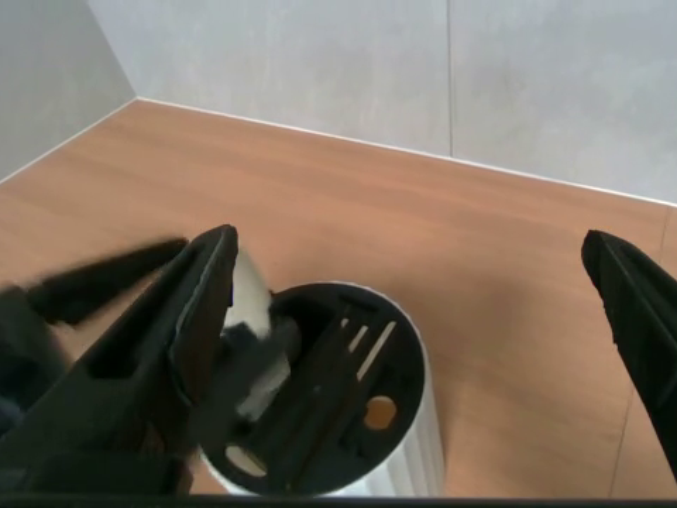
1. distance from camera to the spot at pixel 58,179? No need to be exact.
1005 mm
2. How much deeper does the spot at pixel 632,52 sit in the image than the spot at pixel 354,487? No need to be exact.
250 mm
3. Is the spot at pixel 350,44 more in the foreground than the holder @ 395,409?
no
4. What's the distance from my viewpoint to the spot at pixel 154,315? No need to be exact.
93 mm
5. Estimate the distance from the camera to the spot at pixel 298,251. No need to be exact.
692 mm
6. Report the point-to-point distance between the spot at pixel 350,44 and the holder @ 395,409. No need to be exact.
584 mm
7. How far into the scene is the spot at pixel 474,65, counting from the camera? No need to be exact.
603 mm
